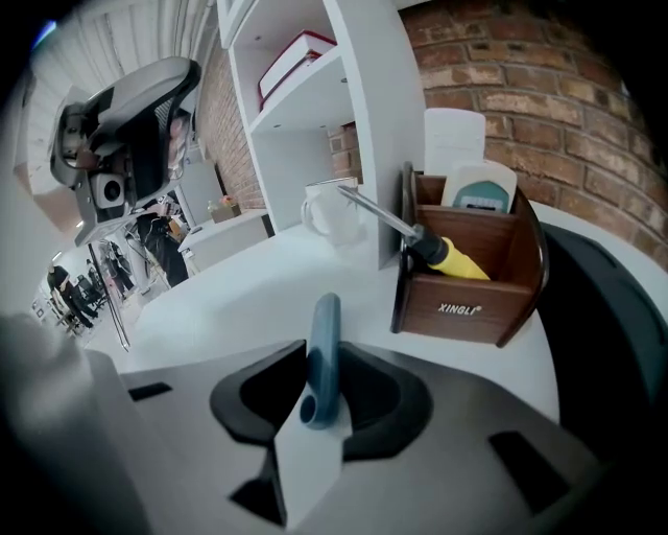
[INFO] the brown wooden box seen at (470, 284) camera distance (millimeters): 73
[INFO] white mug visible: yes
